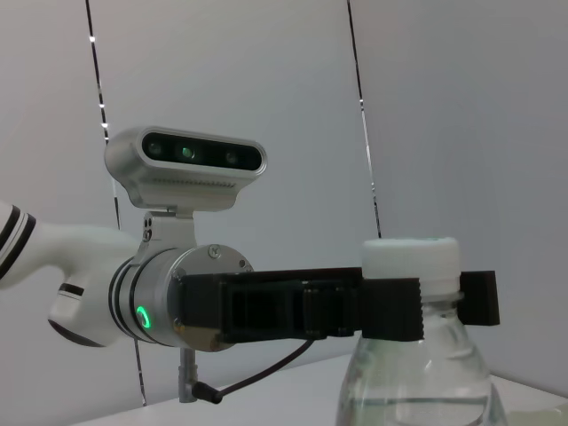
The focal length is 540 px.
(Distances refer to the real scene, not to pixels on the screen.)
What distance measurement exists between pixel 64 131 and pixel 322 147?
15.09 inches

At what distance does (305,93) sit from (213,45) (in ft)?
0.53

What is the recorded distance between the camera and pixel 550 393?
60.2cm

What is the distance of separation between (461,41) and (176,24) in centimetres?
40.1

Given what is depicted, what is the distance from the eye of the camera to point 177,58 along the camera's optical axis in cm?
79.0

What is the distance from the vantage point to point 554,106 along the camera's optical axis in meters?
0.55

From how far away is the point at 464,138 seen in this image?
0.68 m

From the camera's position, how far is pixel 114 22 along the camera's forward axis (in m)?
0.76

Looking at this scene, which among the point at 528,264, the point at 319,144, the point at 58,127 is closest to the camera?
the point at 528,264

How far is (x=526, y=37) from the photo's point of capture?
574 millimetres

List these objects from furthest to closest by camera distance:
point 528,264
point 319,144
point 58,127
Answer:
point 319,144 > point 58,127 > point 528,264

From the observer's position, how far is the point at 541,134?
571mm

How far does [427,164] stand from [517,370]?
29.2 cm

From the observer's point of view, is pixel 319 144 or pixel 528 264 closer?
pixel 528 264

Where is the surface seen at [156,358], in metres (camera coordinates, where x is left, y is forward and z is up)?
(0.191, 0.774, -0.207)

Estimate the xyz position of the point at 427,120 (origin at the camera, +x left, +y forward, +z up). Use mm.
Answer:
(-191, 749, 131)

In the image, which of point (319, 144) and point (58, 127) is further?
point (319, 144)

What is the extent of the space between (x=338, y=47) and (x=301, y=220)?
29.1cm

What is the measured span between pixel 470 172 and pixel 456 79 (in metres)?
0.12

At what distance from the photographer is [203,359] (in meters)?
0.80

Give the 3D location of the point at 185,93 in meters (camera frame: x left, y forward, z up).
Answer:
(0.154, 0.793, 0.178)

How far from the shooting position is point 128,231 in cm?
76.2
